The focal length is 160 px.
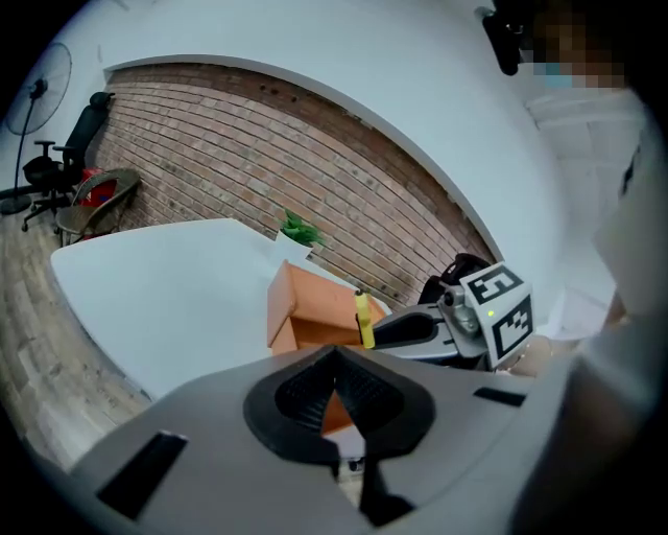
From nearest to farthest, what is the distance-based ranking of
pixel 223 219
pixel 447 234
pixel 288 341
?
pixel 288 341
pixel 223 219
pixel 447 234

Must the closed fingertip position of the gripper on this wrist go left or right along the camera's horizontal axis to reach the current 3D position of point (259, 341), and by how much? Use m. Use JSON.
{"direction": "left", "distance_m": 0.117}

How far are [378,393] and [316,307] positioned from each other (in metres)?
0.179

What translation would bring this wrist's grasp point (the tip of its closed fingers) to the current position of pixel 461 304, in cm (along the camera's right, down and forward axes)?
(14.3, -0.8, 4.3)

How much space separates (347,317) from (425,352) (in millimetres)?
150

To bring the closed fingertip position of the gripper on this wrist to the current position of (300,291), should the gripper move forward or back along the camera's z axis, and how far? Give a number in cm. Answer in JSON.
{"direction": "forward", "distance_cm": 13.9}

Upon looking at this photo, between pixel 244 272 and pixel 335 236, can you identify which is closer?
pixel 244 272

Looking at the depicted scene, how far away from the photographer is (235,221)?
0.579 meters

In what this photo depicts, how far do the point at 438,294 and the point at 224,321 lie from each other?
32.47 inches

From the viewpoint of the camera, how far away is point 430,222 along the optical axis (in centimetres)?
80.2

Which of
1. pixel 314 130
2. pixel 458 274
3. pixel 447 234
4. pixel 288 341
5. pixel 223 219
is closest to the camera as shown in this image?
pixel 288 341

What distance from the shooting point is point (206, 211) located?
67.2 cm

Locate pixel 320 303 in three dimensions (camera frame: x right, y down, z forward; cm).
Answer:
(-2.1, 6.2, 25.7)

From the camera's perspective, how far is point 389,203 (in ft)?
2.468

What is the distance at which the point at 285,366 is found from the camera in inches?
2.90

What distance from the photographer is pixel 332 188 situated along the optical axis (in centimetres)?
70.8

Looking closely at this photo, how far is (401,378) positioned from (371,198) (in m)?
0.797

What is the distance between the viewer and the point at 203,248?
0.300 metres

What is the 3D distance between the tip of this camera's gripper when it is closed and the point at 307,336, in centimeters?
14.5

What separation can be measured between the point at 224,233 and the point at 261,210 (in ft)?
1.081

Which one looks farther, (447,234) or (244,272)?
(447,234)

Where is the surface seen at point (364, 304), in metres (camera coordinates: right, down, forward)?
(0.032, 0.040, 0.160)

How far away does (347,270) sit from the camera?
84.4 cm

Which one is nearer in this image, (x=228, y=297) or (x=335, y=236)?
(x=228, y=297)

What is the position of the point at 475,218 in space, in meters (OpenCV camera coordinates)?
(0.833, -0.279, 0.721)

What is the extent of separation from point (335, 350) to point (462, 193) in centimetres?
94.9

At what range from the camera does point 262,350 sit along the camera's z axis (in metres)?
0.193
